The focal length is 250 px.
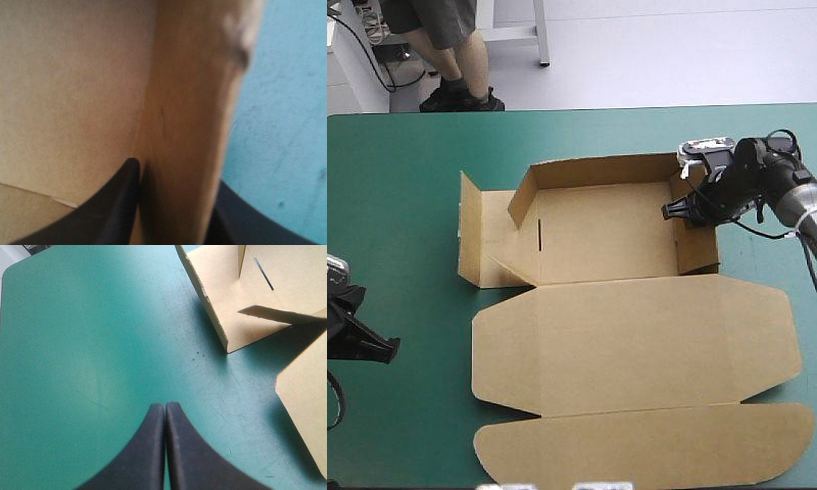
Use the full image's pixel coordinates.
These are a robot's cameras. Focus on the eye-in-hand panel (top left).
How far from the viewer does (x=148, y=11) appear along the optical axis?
198mm

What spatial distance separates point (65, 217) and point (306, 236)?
18.9cm

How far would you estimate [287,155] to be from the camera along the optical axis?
0.625ft

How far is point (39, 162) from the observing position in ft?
0.685

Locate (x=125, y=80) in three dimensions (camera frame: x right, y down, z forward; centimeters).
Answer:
(-2.9, -2.5, 20.1)

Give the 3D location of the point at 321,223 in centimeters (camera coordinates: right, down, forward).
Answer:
(11.7, 8.3, 18.7)

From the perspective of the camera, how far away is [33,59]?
0.683 ft

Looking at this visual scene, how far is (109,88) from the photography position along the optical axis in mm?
203

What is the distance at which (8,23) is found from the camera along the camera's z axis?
209 mm

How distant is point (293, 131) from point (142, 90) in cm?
11.9

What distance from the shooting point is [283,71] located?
193 mm

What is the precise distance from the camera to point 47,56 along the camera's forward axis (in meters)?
0.207

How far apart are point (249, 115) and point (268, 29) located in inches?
2.66

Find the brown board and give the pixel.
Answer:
(194, 112)

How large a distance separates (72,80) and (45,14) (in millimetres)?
57
